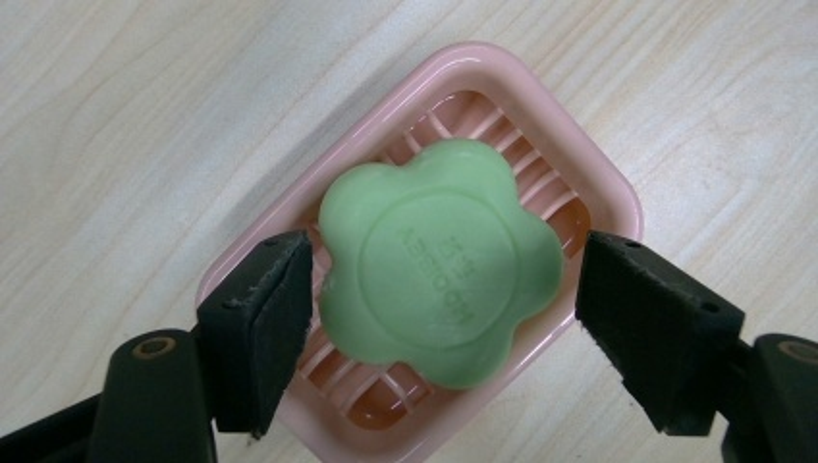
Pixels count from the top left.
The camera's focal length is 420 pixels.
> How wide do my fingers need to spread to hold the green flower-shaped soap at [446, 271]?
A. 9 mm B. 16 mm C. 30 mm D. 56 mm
D. 56 mm
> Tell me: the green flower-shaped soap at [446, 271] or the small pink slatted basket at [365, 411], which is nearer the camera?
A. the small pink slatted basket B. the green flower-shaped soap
B. the green flower-shaped soap
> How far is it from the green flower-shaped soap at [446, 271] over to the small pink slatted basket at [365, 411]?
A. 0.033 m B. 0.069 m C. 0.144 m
B. 0.069 m
